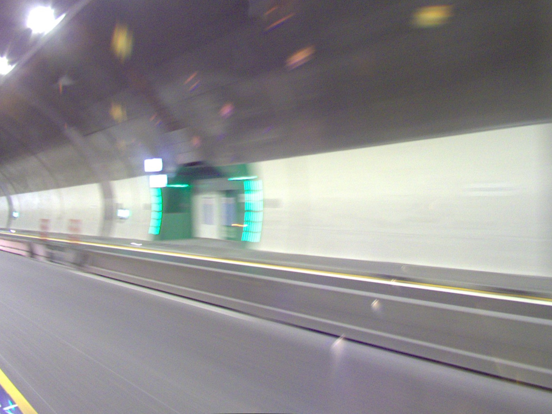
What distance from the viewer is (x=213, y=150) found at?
41.7ft

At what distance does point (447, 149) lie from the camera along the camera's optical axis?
8.24m

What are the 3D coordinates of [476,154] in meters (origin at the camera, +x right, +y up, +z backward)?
(4.44, 1.15, -7.93)

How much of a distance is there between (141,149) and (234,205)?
5058 mm

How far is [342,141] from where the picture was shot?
9672 millimetres

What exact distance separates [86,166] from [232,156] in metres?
11.4

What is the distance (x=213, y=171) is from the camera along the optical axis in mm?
14517

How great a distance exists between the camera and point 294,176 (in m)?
11.0

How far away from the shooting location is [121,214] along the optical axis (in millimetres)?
18003

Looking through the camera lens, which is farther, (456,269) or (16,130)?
(16,130)

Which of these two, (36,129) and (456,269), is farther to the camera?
(36,129)

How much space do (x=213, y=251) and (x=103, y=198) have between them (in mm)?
10766

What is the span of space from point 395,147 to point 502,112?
7.45ft

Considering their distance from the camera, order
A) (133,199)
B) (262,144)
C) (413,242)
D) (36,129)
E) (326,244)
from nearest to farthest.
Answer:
1. (413,242)
2. (326,244)
3. (262,144)
4. (133,199)
5. (36,129)

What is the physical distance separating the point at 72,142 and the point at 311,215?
14.6m

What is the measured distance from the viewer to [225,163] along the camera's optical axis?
1263 centimetres

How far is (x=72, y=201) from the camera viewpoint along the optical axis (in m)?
22.0

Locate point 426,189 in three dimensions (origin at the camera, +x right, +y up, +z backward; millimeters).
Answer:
(3659, 416, -8608)

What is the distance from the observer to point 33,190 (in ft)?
85.4

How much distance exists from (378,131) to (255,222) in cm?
503

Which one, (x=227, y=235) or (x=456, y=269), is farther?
(x=227, y=235)

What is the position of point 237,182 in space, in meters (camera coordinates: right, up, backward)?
(-1.58, 0.97, -14.06)

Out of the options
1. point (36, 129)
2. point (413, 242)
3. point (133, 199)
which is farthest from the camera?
point (36, 129)
